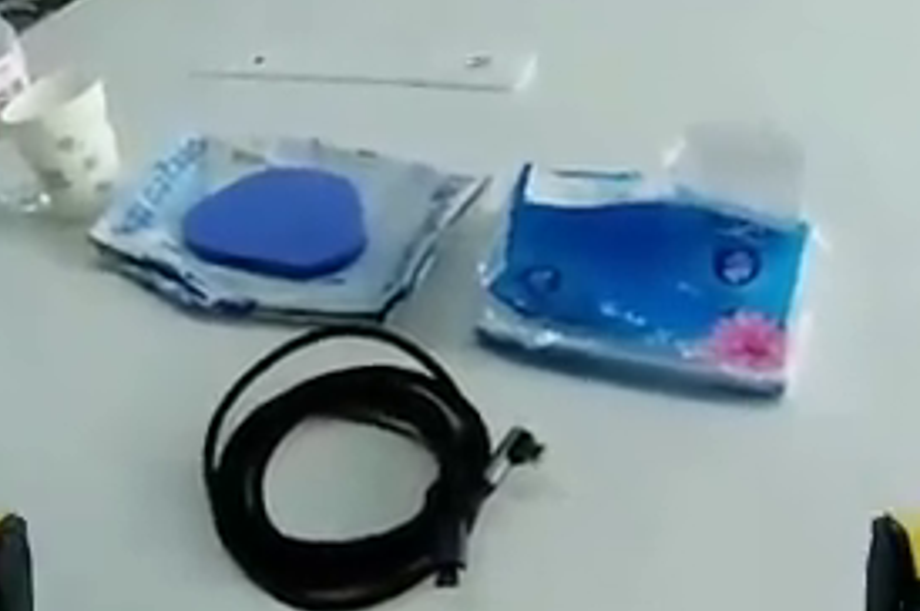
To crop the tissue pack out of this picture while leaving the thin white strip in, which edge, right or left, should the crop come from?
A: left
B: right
B

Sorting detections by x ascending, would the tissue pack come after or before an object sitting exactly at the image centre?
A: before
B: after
B

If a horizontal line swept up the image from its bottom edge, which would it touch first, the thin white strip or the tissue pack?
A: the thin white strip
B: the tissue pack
B

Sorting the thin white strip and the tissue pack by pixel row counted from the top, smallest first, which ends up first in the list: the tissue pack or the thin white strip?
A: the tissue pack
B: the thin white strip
B

